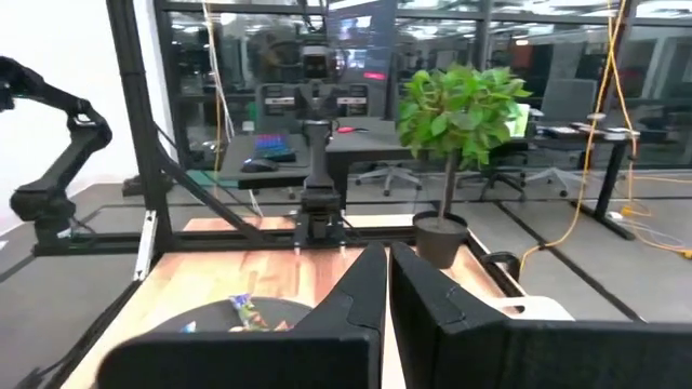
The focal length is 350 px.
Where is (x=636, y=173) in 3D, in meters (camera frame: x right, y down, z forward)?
(3.279, -0.251, 3.996)

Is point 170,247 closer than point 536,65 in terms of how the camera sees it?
Yes

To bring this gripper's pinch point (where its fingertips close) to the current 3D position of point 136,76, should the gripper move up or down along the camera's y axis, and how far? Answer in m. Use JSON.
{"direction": "up", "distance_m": 0.246}

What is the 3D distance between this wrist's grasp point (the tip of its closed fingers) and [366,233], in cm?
78.4

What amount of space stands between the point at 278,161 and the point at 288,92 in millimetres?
683

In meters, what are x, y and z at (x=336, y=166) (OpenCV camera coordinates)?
(-0.048, -0.096, 1.192)

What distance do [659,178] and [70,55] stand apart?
5.825 m

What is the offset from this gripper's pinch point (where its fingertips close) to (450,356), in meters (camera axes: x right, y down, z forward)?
(0.005, 0.006, -0.055)

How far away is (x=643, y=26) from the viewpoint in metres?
3.556

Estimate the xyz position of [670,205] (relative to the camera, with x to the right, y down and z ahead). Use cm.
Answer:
(295.5, 9.8, 321.3)

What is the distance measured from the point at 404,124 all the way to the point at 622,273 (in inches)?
93.17

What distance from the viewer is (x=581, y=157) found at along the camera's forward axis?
146.33 inches

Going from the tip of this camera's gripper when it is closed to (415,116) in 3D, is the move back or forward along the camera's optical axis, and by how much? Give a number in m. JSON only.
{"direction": "forward", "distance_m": 0.494}

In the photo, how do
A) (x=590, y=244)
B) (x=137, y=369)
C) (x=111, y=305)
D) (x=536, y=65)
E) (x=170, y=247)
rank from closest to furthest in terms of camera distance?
(x=137, y=369) → (x=111, y=305) → (x=170, y=247) → (x=590, y=244) → (x=536, y=65)

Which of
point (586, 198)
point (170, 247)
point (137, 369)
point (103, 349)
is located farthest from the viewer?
point (586, 198)

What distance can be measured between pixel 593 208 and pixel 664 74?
196.1 centimetres

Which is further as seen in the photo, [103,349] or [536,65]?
[536,65]

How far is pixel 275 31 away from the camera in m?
3.437

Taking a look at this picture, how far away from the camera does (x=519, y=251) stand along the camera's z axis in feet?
8.023

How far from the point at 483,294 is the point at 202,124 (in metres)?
3.610

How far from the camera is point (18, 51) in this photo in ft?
7.476

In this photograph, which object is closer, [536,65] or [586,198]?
[586,198]

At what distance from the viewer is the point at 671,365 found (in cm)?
3.6

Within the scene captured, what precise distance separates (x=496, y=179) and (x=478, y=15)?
5.499 feet

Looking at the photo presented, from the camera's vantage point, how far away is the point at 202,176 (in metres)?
3.415

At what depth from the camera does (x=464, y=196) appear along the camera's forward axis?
11.177 ft

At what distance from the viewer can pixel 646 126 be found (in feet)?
12.764
